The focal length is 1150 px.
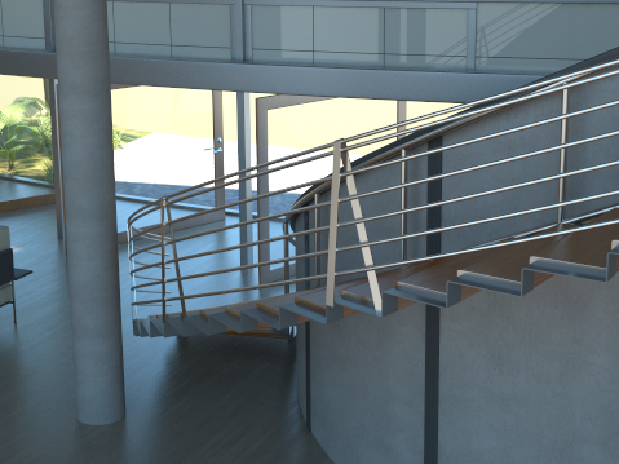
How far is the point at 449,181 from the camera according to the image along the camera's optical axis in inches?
257

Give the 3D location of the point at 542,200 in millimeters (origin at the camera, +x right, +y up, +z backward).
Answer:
(1224, 167, -6091)

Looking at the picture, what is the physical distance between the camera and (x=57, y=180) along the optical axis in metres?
13.5

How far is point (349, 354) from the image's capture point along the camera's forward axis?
7.73m

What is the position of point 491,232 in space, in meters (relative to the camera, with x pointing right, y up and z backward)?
(1.00, 0.00, -6.36)

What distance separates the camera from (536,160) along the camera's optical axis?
6060 millimetres

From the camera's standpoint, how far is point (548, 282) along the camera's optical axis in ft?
20.3

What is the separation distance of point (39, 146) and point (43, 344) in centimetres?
522

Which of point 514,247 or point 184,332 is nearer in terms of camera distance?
point 514,247

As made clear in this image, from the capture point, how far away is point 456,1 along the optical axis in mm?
10932

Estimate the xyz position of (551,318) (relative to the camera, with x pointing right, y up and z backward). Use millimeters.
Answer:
(1287, -458, -6215)

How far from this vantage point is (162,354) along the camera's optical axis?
10.2m

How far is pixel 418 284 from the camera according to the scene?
5273 mm

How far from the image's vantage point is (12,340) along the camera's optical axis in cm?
1050

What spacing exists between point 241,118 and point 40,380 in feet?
12.5

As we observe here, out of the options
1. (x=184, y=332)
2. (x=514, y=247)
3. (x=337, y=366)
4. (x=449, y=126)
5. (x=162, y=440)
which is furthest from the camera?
(x=162, y=440)

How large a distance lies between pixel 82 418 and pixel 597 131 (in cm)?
482

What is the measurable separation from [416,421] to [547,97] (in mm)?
2287

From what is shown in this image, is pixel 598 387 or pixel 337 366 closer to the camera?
pixel 598 387

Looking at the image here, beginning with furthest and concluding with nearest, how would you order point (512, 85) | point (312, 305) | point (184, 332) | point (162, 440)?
point (512, 85), point (162, 440), point (184, 332), point (312, 305)

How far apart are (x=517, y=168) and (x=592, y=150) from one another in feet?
1.50

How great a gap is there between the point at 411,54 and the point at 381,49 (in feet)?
1.01

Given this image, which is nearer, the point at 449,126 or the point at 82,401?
the point at 449,126
